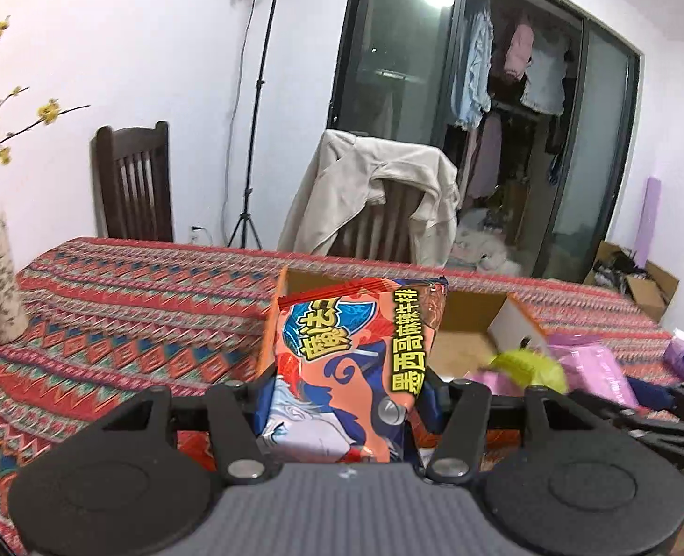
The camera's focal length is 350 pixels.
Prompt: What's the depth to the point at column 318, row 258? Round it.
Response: approx. 66 cm

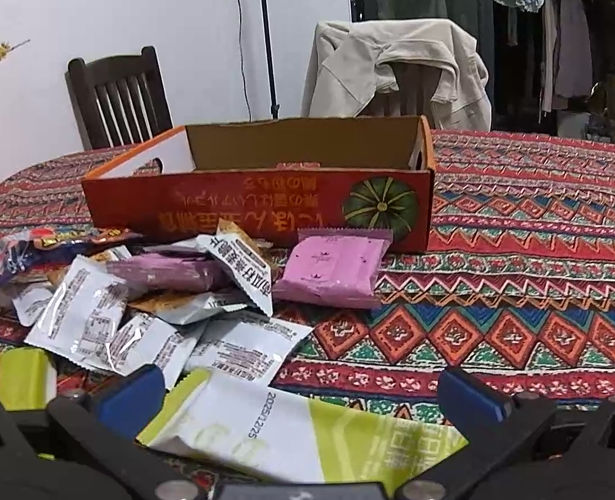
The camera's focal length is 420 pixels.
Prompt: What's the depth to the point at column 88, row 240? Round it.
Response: approx. 31 cm

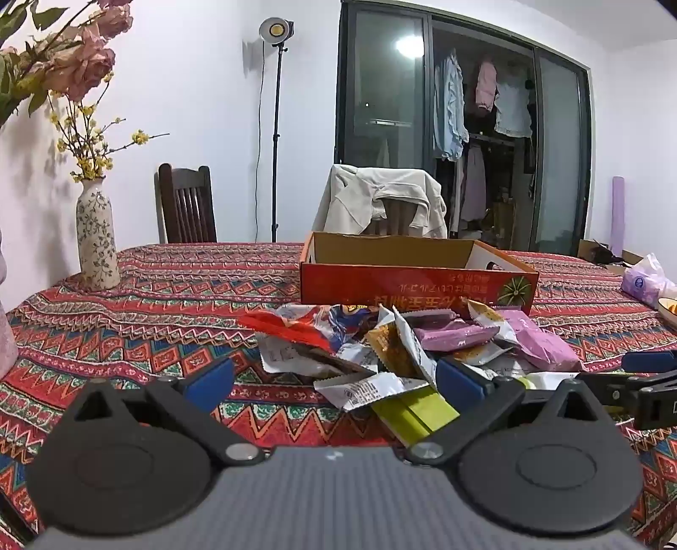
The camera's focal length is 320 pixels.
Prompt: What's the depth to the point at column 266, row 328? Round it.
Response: approx. 25 cm

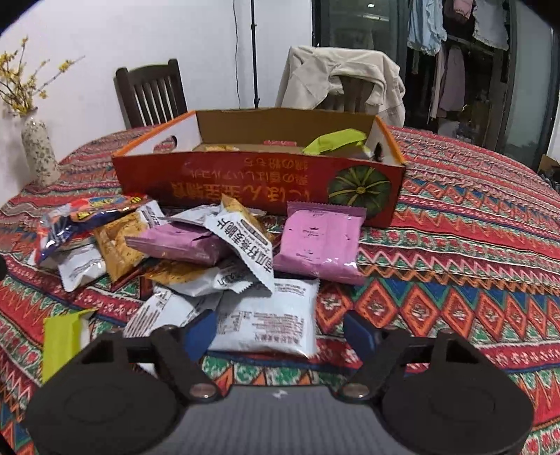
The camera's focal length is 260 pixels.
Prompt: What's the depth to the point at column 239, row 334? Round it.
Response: approx. 16 cm

